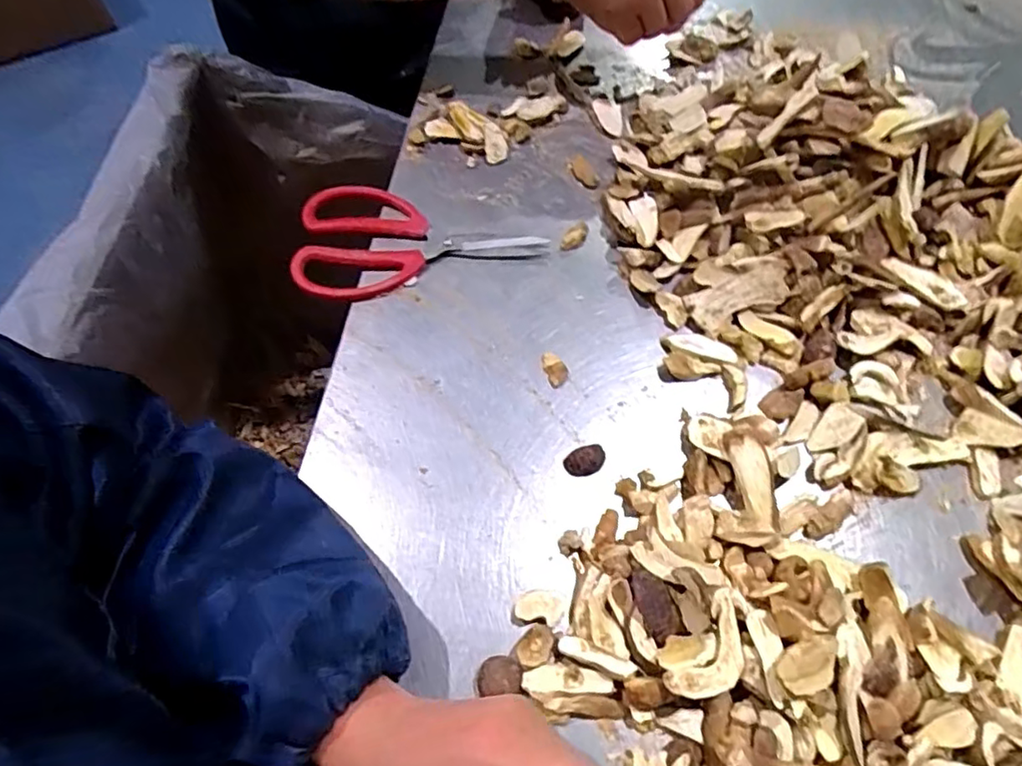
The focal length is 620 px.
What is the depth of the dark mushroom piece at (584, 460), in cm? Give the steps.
Edges: (562, 461), (605, 461)
Physical span: about 2.7 cm
Span in the image = 605 - 562 = 43 px
Distance = focal length * physical span / span in the image = 620 * 2.7 / 43 = 38.9 cm
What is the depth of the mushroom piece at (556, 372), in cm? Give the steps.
Edges: (545, 353), (561, 386)
Physical span: about 2.6 cm
Span in the image = sqrt((561 - 545)^2 + (386 - 353)^2) = 37 px
Distance = focal length * physical span / span in the image = 620 * 2.6 / 37 = 43.6 cm
